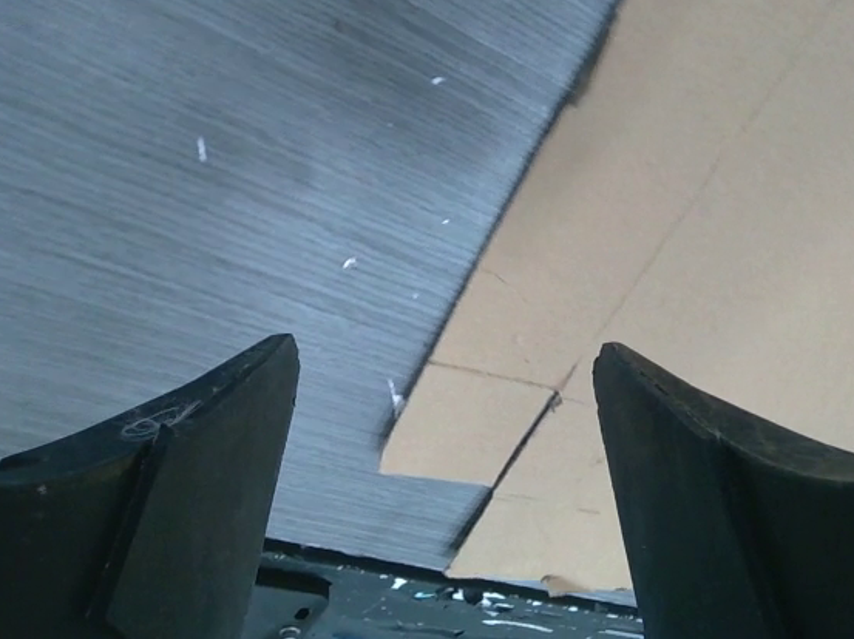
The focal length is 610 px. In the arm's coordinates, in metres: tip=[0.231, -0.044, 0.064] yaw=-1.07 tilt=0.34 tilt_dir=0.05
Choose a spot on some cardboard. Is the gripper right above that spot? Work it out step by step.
Cardboard: at (728, 216)
Where the gripper would land: (415, 232)
Offset right in the image ≈ 0.108 m
Offset up in the image ≈ 0.000 m
Image right, in the arm's axes = (cos(yaw), sin(yaw)) = (cos(-1.07), sin(-1.07)) = (0.480, -0.877)
Image up, in the arm's axes = (-sin(yaw), cos(yaw)) = (0.877, 0.480)
Move = offset right × image right + offset up × image up = 0.108 × (0.480, -0.877) + 0.000 × (0.877, 0.480) = (0.052, -0.095) m
Goal = tip + move = (0.231, -0.044) + (0.052, -0.095) = (0.283, -0.139) m
Length of the move = √(0.052² + (-0.095)²) = 0.108 m
Lined up (within 0.02 m)? 0.108 ≥ 0.02, so no
